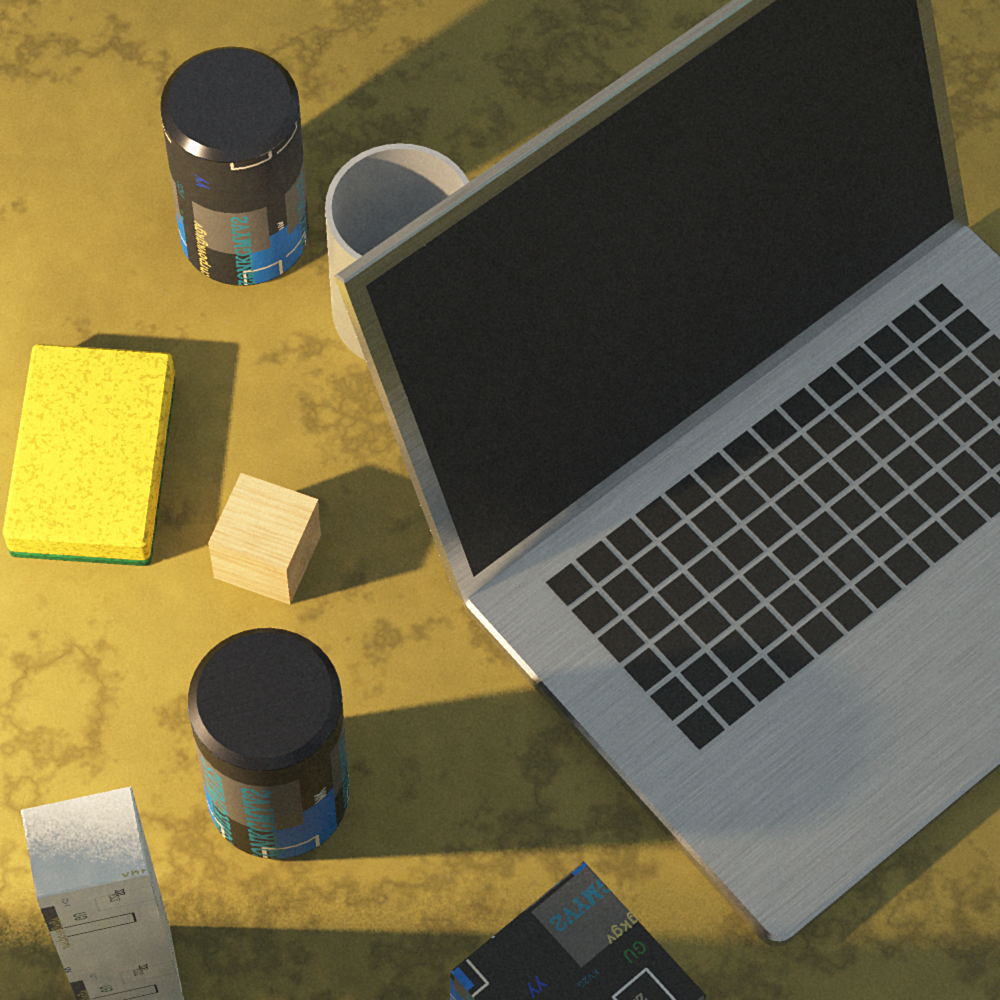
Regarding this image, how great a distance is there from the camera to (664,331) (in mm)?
1346

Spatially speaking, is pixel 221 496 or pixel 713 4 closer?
pixel 221 496

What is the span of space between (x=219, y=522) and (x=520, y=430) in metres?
0.149

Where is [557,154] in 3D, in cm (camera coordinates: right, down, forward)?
(2.5, -15.3, 124.9)

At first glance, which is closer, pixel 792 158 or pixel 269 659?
pixel 269 659

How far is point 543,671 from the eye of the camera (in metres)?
1.333

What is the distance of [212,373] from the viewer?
141.4 centimetres

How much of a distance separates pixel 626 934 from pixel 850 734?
10.39 inches

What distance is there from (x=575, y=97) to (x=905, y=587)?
0.328 m

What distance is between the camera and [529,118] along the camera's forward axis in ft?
4.876

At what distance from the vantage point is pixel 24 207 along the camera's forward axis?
1.456m

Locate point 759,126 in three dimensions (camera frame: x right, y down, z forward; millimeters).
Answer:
(121, -175, 1320)

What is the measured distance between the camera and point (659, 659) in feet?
4.384

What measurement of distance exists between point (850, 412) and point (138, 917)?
457 mm

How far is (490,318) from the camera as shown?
1271 mm

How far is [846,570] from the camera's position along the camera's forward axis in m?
1.359

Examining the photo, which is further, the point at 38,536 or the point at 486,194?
the point at 38,536
